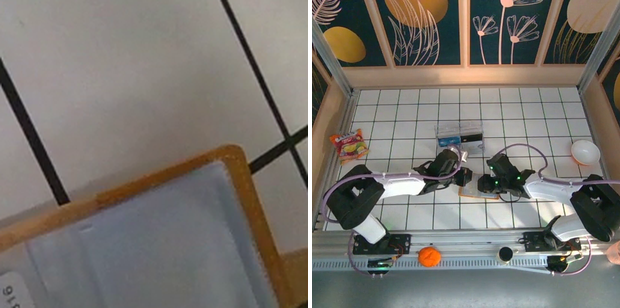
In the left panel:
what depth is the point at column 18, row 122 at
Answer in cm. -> 15.5
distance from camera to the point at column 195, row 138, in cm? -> 19.7
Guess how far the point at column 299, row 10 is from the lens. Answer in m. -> 0.254
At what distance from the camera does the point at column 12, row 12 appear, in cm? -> 16.2
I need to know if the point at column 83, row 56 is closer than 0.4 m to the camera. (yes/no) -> Yes
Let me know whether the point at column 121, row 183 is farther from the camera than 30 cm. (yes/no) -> No
